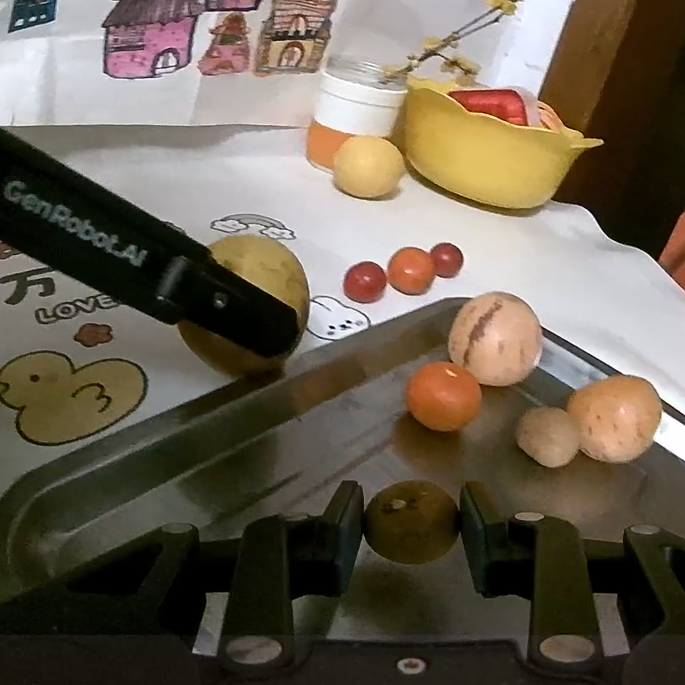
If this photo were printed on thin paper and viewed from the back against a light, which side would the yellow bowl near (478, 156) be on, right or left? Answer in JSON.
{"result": "left"}
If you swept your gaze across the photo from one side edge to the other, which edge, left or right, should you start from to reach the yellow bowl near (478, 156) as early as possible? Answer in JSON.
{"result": "right"}
